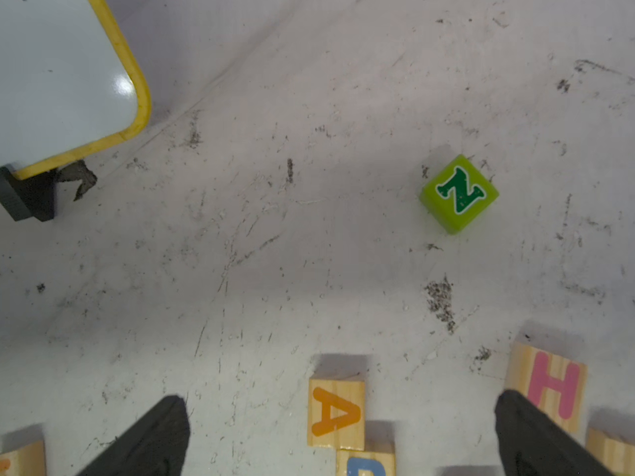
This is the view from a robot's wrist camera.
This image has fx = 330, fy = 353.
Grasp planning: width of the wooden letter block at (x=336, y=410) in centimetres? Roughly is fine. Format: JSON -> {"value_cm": 3}
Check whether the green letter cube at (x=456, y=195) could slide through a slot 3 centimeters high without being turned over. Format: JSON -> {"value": true}
